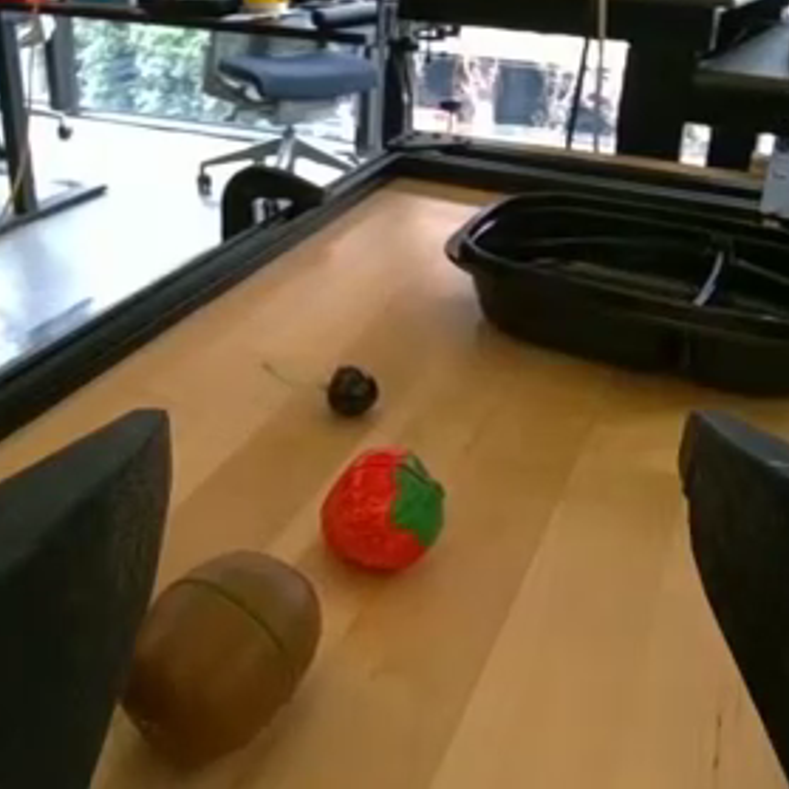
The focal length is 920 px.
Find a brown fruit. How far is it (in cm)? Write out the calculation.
Position in the image: (230, 637)
Edge pixels: (140, 731), (298, 573)
Size in the image = √((298 - 140)² + (731 - 573)²) = 223 px
Actual size ≈ 6.2 cm
Depth = focal length · actual size / size in the image = 920 · 6.2 / 223 = 25.6 cm
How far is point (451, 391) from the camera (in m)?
0.470
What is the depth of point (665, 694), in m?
0.293
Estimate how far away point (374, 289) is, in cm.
58.7
